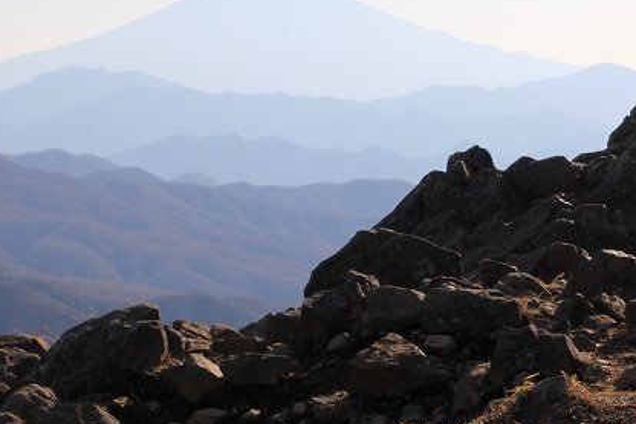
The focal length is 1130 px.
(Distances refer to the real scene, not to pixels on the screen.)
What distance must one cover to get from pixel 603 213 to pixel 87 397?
8.49 m

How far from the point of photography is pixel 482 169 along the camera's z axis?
21.8 meters

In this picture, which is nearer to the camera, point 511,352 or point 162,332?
point 511,352

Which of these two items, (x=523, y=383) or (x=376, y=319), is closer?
(x=523, y=383)

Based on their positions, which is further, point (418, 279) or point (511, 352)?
point (418, 279)

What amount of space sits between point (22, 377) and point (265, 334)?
2968 mm

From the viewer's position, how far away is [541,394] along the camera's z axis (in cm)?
923

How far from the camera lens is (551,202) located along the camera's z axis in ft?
58.5

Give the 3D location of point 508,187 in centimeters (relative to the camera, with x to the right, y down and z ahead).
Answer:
(332, -42, 1975)

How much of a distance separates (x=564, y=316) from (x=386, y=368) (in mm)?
2311

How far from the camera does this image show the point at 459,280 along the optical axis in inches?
497

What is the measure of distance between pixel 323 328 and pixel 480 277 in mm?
2836

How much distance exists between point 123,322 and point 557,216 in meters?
7.55

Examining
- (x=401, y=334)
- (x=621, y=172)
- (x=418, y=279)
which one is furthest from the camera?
(x=621, y=172)

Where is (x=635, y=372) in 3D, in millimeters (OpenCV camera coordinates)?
(2731, 1380, 9628)

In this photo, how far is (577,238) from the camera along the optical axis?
1630 centimetres

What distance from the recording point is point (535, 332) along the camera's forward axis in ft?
34.3

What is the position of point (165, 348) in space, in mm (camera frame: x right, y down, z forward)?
(-1622, 1453, 12057)

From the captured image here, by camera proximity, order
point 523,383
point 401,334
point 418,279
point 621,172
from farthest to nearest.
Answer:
point 621,172 → point 418,279 → point 401,334 → point 523,383

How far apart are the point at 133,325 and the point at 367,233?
432cm

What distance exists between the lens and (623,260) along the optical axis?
519 inches

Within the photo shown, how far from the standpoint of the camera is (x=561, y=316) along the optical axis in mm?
11699

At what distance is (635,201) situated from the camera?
55.9 ft
